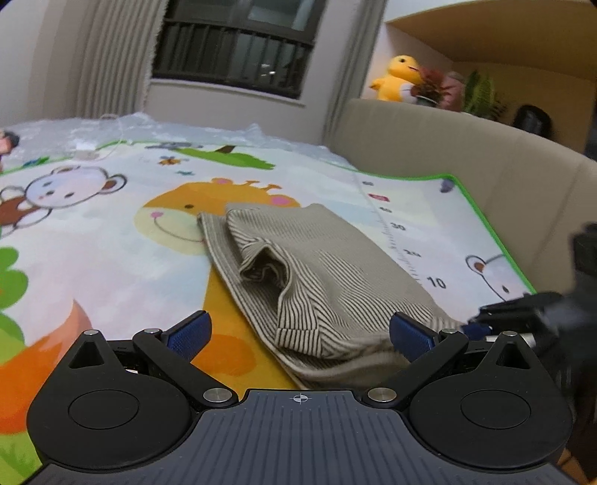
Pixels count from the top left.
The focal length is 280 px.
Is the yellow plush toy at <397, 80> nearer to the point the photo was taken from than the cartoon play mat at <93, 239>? No
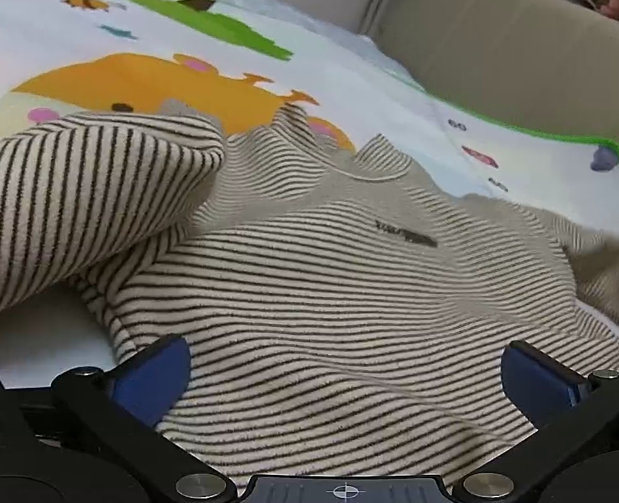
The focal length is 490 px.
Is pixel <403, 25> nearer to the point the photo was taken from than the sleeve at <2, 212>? No
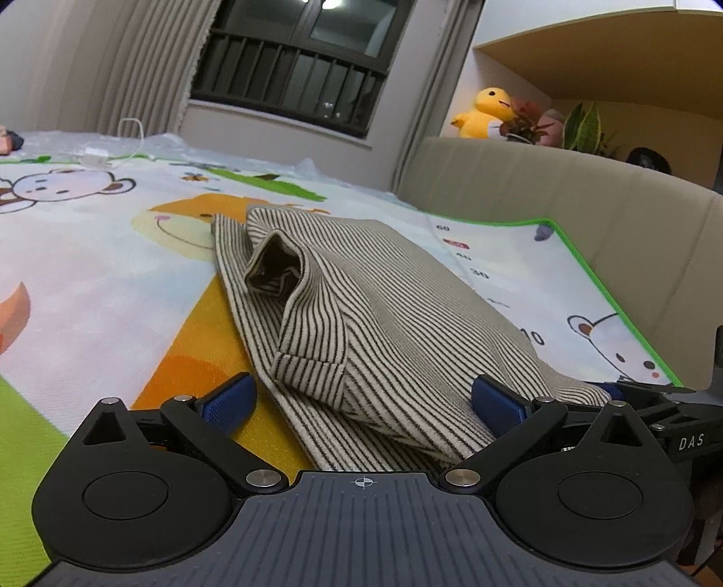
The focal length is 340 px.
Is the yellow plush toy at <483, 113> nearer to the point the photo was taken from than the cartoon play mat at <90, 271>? No
